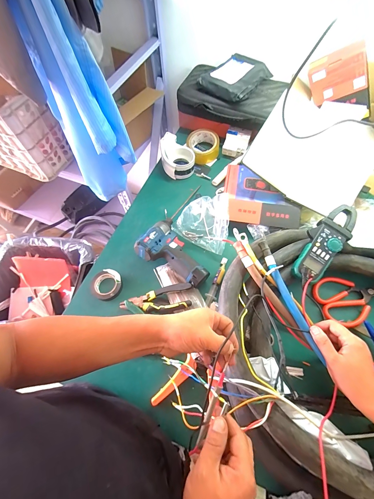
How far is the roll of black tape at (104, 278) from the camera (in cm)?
55.3
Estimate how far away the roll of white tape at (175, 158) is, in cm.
72.6
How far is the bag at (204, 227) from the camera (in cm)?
60.4
